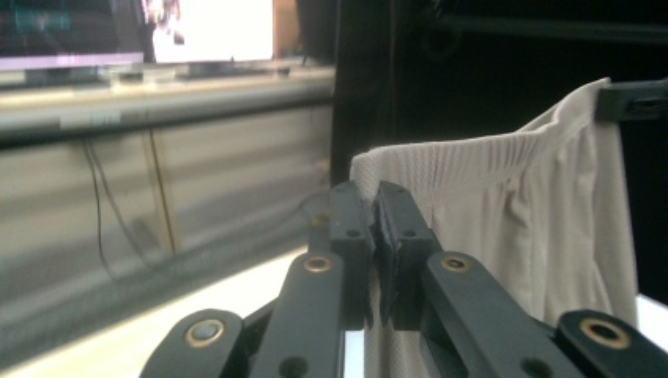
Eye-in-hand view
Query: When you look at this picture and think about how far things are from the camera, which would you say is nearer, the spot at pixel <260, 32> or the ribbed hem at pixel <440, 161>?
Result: ribbed hem at pixel <440, 161>
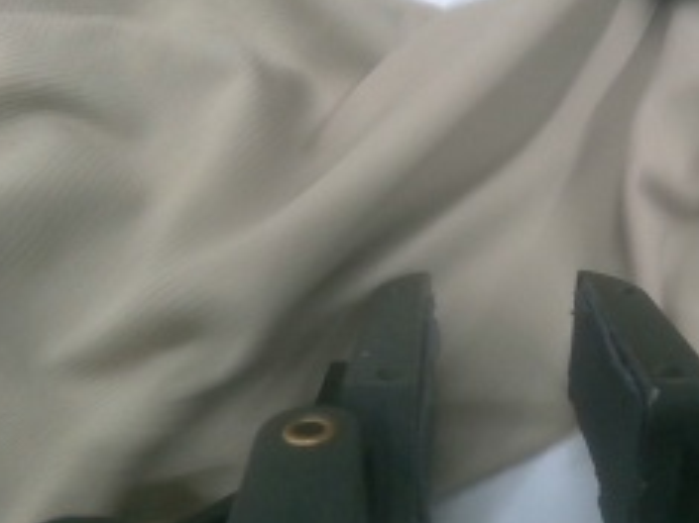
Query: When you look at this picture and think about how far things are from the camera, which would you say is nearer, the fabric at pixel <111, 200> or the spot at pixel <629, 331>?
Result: spot at pixel <629, 331>
